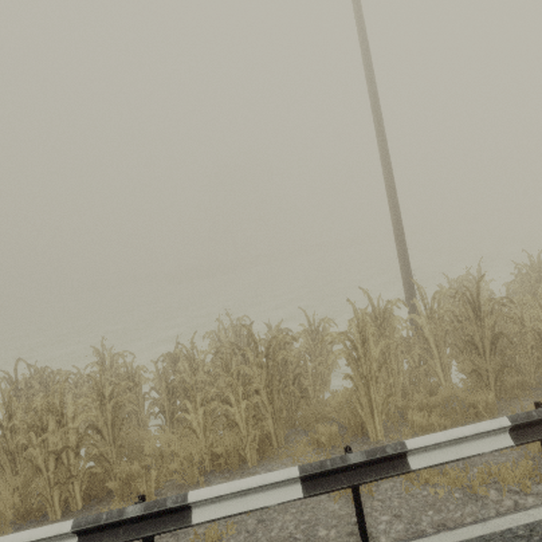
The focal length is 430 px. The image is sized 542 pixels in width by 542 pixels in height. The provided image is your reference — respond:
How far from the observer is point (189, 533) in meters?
5.12

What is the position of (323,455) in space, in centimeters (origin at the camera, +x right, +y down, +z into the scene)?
(78, 256, 608)

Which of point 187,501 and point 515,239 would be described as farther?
point 515,239

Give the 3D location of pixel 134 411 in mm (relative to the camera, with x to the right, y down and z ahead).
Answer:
(-2599, 2722, 8877)

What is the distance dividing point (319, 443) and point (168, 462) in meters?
2.21

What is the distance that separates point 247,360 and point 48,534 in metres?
4.56

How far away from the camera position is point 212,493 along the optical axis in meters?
3.97

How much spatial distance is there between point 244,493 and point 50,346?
1028 inches

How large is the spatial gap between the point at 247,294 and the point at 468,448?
97.5ft

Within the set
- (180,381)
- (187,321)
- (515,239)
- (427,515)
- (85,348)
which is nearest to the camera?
(427,515)

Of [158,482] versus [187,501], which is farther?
[158,482]

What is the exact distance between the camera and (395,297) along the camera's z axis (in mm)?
19576

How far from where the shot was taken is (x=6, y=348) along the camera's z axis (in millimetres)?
30153

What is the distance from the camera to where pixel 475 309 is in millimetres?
6451

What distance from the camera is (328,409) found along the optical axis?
290 inches

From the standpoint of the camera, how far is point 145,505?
157 inches

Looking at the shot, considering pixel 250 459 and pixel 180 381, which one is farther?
pixel 180 381

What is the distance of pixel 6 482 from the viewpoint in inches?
264

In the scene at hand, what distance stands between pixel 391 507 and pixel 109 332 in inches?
1028

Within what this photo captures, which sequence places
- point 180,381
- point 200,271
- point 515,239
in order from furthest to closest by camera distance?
1. point 200,271
2. point 515,239
3. point 180,381
